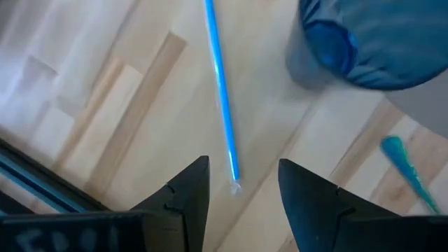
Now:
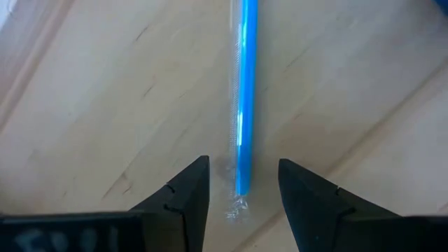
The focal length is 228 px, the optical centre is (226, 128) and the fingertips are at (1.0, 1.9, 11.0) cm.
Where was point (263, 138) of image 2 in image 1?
[242, 145]
